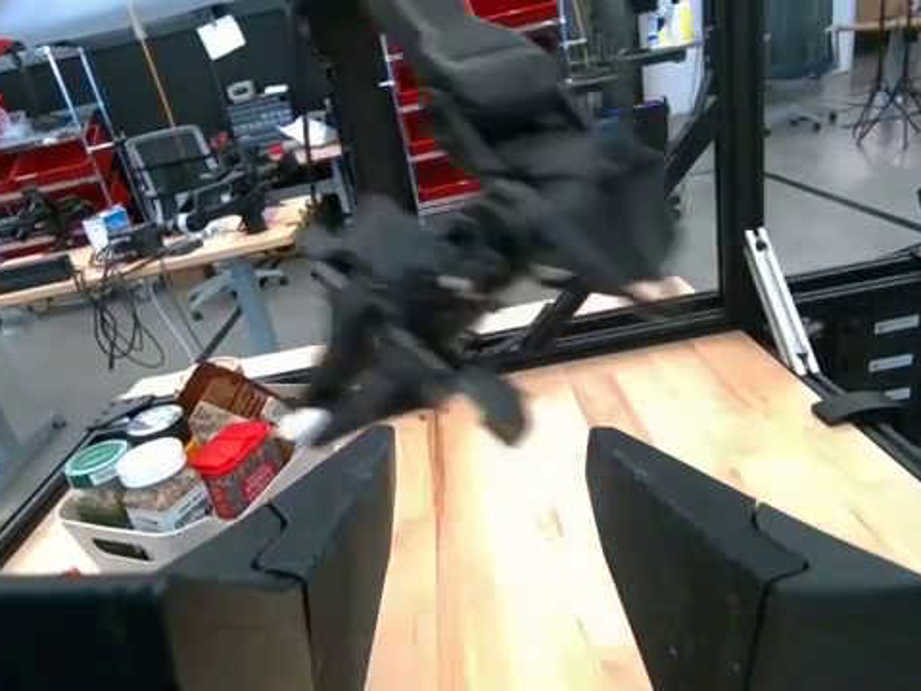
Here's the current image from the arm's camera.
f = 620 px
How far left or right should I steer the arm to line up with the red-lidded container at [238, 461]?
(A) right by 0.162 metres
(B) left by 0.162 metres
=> B
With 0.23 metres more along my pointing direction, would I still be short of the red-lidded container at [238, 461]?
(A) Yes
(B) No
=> A
